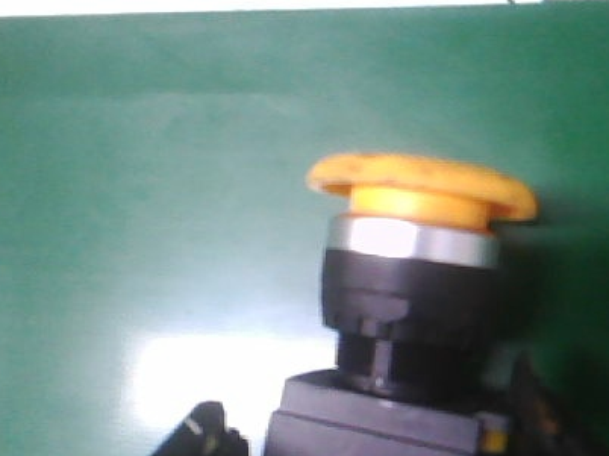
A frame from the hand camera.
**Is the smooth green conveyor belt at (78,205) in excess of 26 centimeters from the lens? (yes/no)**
no

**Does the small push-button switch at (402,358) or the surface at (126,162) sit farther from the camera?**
the surface at (126,162)

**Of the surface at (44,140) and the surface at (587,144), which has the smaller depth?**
the surface at (587,144)

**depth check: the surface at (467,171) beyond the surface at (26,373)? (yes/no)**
no

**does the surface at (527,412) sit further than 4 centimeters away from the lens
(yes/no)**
yes

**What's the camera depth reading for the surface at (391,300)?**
roughly 10.4 centimeters

